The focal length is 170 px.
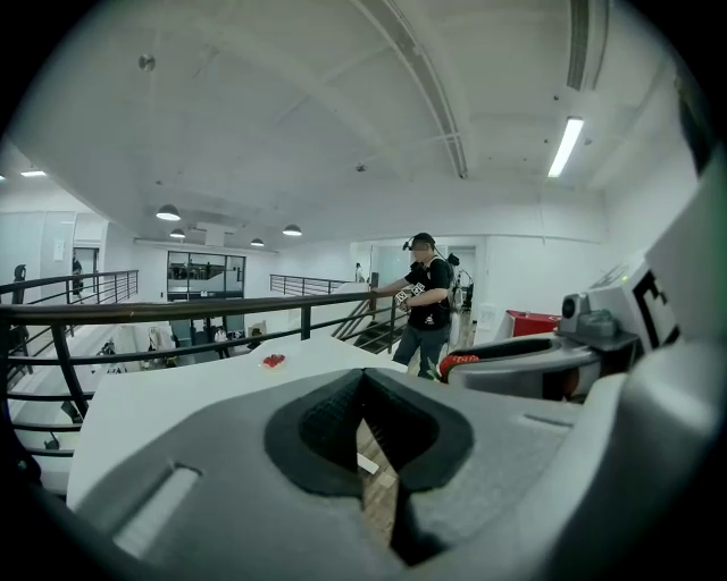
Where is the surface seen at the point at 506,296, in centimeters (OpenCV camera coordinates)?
(279.4, 17.1, 282.8)

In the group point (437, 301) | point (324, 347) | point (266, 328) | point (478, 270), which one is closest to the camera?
point (324, 347)

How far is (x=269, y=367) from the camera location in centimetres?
66.0

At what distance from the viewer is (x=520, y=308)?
2649mm

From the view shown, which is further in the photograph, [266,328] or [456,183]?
[266,328]

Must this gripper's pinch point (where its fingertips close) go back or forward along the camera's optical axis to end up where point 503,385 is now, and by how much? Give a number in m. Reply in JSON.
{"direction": "back", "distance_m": 0.031}

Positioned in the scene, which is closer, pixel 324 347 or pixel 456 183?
pixel 324 347

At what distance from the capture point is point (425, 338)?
138.5cm

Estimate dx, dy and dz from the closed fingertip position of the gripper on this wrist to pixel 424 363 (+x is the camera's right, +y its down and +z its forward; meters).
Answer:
(0.530, 0.630, 1.317)

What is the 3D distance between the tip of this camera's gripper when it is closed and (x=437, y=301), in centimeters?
124.0

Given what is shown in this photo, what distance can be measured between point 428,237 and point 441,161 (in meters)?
2.796

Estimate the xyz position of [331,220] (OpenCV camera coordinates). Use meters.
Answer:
(-1.066, -2.157, 5.205)

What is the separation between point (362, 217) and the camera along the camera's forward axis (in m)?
4.598

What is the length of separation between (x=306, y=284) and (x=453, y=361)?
676.7 centimetres

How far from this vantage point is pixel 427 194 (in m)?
3.610

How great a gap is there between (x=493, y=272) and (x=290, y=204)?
19.561ft

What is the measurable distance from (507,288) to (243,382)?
401.9cm

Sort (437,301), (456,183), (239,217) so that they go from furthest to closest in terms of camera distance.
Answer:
(239,217) → (456,183) → (437,301)

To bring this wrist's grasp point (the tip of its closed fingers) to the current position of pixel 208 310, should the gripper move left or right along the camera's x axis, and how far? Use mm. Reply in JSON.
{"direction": "left", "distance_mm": 762}

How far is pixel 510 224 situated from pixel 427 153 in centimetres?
217.0

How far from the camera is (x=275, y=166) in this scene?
316.2 centimetres

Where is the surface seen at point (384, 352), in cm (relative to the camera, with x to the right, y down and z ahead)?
(28.5, 92.3, 235.9)

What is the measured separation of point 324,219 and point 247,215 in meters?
2.949

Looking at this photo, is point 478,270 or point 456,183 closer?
point 456,183

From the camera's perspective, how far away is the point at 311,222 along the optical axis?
567.0 cm

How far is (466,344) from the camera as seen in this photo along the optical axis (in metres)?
3.115

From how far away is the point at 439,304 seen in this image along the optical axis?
1316mm
